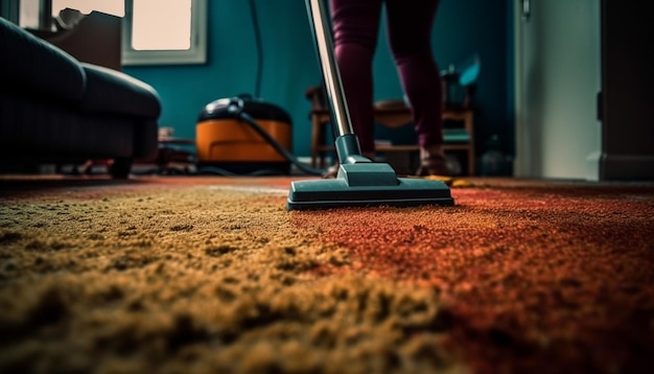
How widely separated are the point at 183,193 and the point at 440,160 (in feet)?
2.34

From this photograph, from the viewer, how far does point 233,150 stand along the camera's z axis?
7.53 ft

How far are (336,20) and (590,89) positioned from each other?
102cm

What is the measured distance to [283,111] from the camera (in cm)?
239

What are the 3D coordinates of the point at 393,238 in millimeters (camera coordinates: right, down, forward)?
(50, 39, 312)

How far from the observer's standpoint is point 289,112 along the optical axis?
9.43ft

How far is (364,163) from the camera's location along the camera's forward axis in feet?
1.79

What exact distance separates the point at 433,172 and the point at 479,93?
167 cm

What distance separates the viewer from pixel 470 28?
2635 millimetres

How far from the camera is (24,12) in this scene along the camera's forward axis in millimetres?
2078

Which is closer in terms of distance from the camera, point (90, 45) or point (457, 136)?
point (90, 45)

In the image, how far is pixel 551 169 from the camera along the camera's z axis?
1.88 meters

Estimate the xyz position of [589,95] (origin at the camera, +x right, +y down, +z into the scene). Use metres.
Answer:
(0.92, -0.32, 1.45)

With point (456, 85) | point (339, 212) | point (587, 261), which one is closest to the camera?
point (587, 261)

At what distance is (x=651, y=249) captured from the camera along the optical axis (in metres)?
0.27

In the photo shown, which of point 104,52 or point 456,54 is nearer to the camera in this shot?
point 104,52

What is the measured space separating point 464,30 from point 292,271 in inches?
110

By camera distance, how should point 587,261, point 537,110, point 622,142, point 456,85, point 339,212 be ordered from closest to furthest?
point 587,261
point 339,212
point 622,142
point 537,110
point 456,85

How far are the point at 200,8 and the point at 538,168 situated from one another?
2381 millimetres

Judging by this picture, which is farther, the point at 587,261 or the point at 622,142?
the point at 622,142

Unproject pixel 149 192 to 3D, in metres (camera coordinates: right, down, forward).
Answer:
(-0.36, 0.01, 0.85)

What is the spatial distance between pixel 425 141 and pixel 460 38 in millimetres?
1779

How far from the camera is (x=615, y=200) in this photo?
637mm
